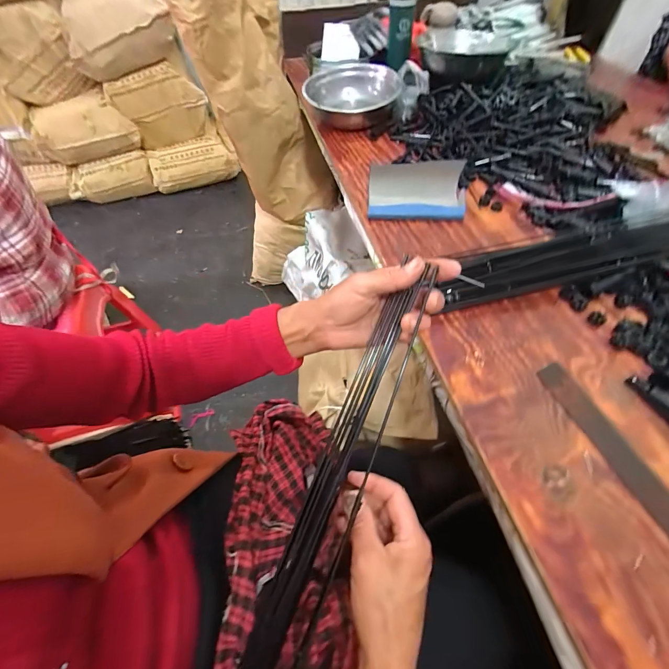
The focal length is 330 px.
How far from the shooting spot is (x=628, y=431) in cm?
34.4

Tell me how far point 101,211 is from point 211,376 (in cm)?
243.1

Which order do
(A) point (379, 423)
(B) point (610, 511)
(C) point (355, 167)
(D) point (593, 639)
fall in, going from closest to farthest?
(D) point (593, 639) < (B) point (610, 511) < (C) point (355, 167) < (A) point (379, 423)

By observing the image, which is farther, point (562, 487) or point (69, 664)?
point (562, 487)

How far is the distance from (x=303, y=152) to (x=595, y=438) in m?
1.101

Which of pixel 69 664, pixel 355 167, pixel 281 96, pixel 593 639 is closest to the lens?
pixel 69 664

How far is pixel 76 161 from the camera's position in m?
1.962

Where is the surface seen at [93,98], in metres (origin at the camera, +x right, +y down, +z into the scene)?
(-1.317, -1.289, 1.787)

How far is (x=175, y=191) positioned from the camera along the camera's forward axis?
2.145 m

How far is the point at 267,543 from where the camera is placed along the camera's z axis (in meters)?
0.403

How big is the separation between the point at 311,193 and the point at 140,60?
4.524 ft

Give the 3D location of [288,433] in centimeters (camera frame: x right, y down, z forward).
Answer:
(-6.8, 14.6, 48.2)

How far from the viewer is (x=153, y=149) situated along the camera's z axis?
2.000m

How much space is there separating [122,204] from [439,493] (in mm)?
2452

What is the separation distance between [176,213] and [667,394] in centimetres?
234.0

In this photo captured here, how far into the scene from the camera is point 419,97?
29.44 inches

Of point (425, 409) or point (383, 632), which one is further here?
point (425, 409)

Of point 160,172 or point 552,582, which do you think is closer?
point 552,582

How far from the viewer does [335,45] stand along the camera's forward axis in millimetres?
936

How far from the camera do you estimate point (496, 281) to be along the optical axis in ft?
1.391

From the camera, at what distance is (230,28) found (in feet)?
2.632

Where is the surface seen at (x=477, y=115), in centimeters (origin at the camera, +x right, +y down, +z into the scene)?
(29.3, -44.8, 67.0)

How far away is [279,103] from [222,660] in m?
1.173
